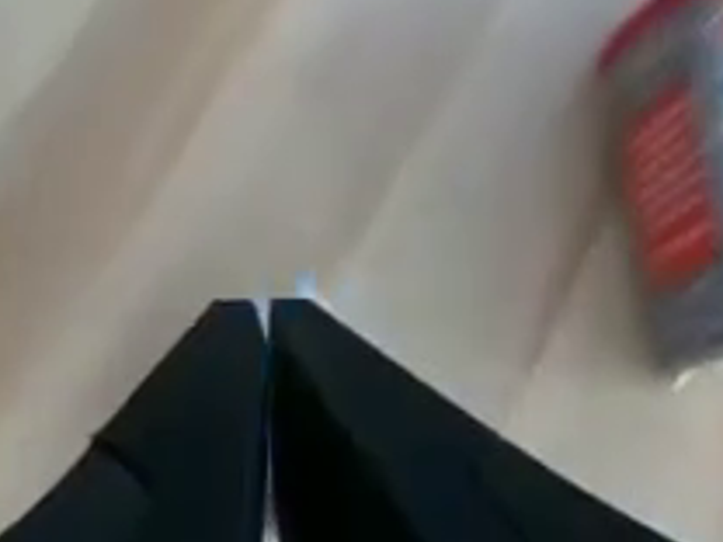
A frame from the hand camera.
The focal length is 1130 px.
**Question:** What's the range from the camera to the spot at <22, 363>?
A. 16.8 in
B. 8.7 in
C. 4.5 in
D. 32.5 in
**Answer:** B. 8.7 in

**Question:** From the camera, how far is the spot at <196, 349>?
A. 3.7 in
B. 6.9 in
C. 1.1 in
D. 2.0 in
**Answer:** A. 3.7 in

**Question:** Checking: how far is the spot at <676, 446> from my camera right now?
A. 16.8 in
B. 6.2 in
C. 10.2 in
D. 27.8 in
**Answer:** C. 10.2 in

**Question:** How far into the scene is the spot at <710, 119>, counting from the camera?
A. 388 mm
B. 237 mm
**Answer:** B. 237 mm

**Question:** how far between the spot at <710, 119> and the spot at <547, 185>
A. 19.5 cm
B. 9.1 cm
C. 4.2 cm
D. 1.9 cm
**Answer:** C. 4.2 cm

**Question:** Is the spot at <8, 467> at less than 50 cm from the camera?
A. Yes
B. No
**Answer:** A. Yes

